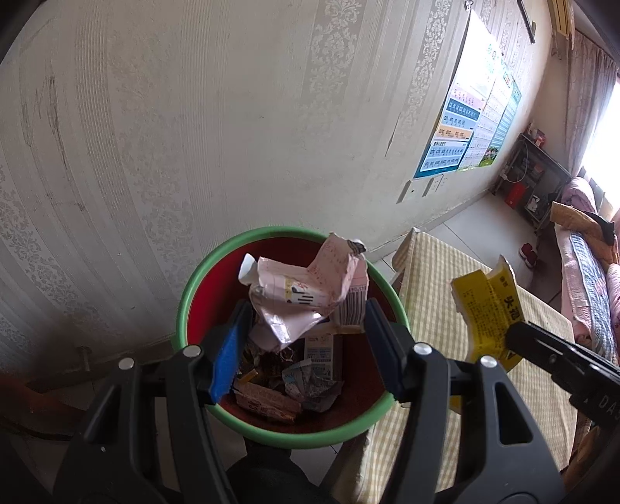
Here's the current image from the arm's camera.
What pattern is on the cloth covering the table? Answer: A checked pattern
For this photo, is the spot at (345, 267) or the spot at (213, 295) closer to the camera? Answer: The spot at (345, 267).
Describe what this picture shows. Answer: Black gripper jaws hold a crumpled pink wrapper over a round bin of rubbish, next to a cloth-covered table in a room with patterned wallpaper.
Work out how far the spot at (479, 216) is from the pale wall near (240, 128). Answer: 178.7cm.
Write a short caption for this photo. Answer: A gripper holds crumpled packaging above a waste bin in a home.
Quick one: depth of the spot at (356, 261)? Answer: 10.9cm.
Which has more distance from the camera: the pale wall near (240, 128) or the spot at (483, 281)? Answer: The pale wall near (240, 128).
